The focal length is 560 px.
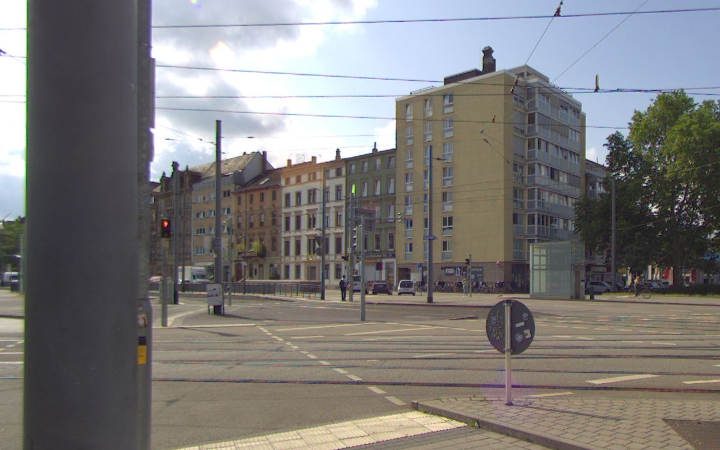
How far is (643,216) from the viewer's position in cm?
5530

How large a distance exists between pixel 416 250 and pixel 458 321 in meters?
50.0

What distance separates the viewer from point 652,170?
54.2 m

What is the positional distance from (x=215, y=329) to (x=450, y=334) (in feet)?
20.0

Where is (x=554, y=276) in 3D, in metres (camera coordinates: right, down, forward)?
(15.08, 3.76, 42.04)

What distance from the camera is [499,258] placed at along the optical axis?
58311mm

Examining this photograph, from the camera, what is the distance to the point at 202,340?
12542 mm

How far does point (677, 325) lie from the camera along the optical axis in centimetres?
1627

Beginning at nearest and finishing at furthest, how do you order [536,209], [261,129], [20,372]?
1. [261,129]
2. [20,372]
3. [536,209]

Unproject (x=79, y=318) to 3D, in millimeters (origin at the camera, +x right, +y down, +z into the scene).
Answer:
(-8068, 2655, 17336)

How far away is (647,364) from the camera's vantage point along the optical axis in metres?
8.78

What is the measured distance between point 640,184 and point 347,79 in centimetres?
6775

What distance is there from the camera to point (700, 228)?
55597 mm

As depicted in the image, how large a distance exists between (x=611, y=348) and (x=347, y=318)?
921cm

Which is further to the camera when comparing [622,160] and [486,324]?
[622,160]

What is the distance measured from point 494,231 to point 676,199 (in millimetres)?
19753

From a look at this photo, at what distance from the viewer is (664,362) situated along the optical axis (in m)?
9.01

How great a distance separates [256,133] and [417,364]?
5.26 m

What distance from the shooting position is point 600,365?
28.9ft

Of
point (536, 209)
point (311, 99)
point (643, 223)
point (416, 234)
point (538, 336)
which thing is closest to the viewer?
point (311, 99)

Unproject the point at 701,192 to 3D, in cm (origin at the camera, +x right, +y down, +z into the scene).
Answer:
(3247, -311, 5052)

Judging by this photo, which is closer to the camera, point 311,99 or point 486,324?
point 311,99
